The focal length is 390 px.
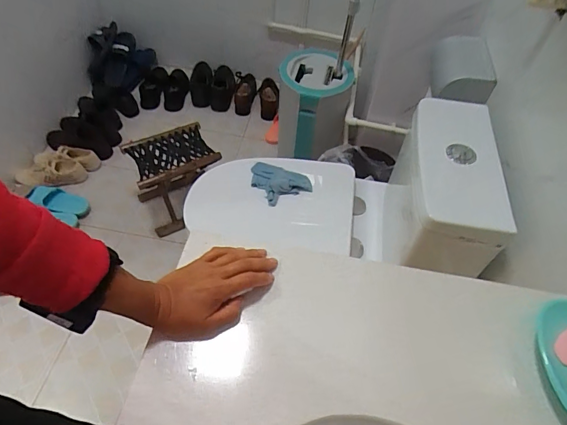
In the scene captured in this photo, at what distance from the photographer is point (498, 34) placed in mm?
1035

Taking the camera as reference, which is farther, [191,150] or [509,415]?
[191,150]

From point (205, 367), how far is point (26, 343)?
1.038 m

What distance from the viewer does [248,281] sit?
45.5 centimetres

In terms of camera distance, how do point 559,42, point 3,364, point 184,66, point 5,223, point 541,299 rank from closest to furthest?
point 5,223 < point 541,299 < point 559,42 < point 3,364 < point 184,66

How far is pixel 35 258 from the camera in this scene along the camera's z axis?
0.314 m

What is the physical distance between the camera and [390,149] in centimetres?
160.0

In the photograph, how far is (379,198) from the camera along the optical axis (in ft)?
3.741

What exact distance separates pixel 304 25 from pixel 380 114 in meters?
0.676

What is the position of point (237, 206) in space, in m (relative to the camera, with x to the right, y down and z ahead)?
(-0.135, -0.017, 1.160)

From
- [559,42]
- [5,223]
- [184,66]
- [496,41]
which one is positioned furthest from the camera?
[184,66]

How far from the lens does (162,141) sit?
135.1 centimetres

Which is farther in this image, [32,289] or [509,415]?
[509,415]

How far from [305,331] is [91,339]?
0.998m

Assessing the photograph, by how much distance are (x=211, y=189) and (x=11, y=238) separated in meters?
0.840

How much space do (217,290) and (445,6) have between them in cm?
118.8

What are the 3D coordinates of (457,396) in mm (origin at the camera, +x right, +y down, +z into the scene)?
(189, 200, 424)

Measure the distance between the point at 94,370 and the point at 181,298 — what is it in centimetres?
97.7

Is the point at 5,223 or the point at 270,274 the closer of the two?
the point at 5,223

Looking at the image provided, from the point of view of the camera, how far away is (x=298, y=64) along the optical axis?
1512mm

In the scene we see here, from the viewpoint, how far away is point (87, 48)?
6.105ft

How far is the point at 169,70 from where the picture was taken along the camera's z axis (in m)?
2.174

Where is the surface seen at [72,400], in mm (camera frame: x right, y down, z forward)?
(-627, 561, 1163)
